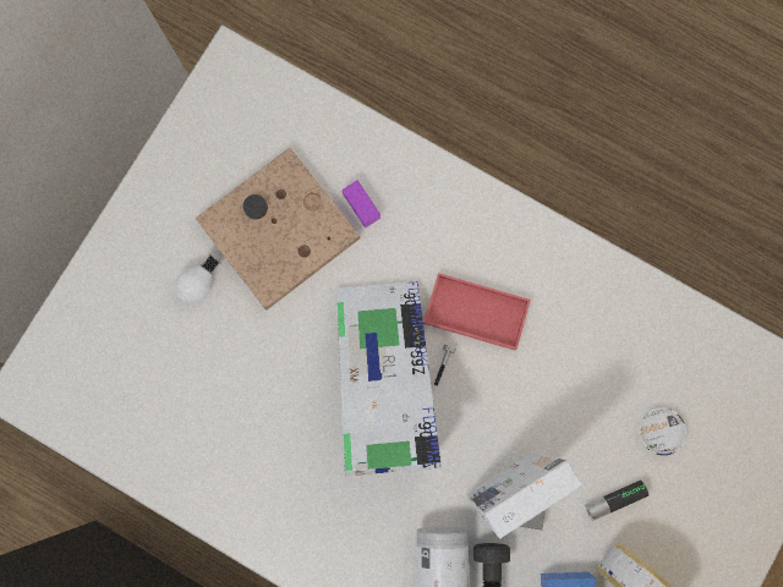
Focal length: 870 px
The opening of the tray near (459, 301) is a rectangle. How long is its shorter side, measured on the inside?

roughly 5 centimetres

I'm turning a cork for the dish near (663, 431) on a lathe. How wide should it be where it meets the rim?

roughly 5 centimetres

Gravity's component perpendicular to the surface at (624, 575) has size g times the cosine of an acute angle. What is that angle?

roughly 40 degrees

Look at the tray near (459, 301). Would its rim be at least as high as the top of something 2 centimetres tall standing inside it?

no

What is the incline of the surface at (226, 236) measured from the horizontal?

roughly 0 degrees

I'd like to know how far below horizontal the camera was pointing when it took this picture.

roughly 82 degrees

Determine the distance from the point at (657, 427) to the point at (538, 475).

roughly 23 centimetres

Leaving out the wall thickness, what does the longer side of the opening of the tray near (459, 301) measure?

roughly 10 centimetres

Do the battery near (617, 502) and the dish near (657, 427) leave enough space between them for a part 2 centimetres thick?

yes

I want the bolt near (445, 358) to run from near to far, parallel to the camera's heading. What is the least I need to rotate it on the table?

roughly 20 degrees

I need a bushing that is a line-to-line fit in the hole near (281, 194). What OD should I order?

roughly 1 centimetre

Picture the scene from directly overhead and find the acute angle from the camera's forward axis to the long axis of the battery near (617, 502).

roughly 66 degrees

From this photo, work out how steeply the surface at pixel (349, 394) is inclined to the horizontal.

roughly 33 degrees

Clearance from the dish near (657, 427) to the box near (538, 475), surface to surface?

roughly 11 centimetres

